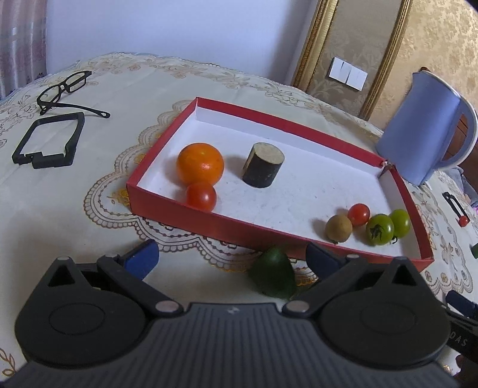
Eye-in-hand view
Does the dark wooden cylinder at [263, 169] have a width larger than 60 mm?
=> Nope
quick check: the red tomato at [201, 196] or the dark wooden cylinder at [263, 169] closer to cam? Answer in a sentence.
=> The red tomato at [201, 196] and the dark wooden cylinder at [263, 169] differ in depth, and the closer of them is the red tomato.
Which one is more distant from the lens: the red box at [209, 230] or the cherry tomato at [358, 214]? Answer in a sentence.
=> From the camera's viewpoint, the farther of the red box at [209, 230] and the cherry tomato at [358, 214] is the cherry tomato.
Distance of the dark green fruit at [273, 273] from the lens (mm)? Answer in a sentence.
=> The range from the camera to the dark green fruit at [273, 273] is 135 mm.
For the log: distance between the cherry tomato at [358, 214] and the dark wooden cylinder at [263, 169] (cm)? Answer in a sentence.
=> The distance separating the cherry tomato at [358, 214] and the dark wooden cylinder at [263, 169] is roughly 11.2 cm.
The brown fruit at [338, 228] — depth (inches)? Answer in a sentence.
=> The z-distance from the camera to the brown fruit at [338, 228] is 7.1 in.
